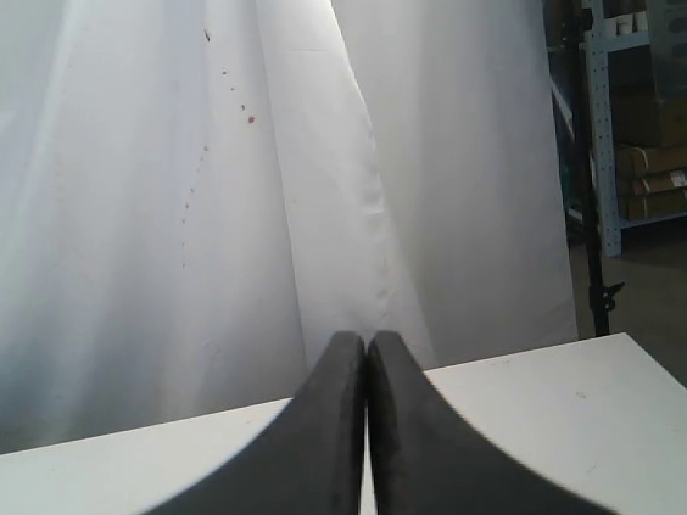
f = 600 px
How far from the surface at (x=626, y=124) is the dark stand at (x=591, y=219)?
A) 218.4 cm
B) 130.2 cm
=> A)
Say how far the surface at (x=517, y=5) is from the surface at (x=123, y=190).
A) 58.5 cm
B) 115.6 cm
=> A)
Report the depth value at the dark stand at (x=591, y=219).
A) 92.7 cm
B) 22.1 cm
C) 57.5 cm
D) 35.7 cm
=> A)
